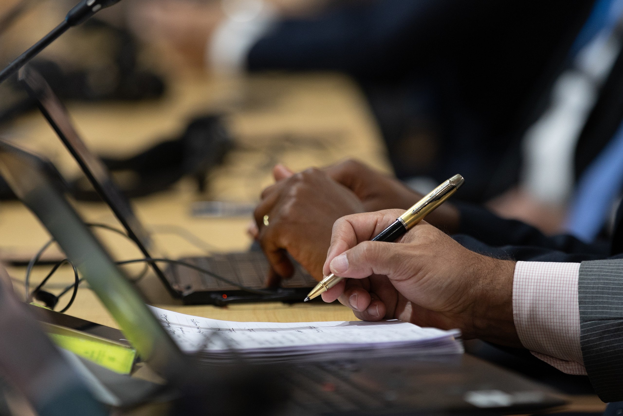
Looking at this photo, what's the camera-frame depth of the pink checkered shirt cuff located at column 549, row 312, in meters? 0.70 m
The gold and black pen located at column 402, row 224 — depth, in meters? 0.70 m
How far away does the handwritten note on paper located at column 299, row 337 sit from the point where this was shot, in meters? 0.68 m
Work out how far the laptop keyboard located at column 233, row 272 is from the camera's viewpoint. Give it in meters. 0.85 m
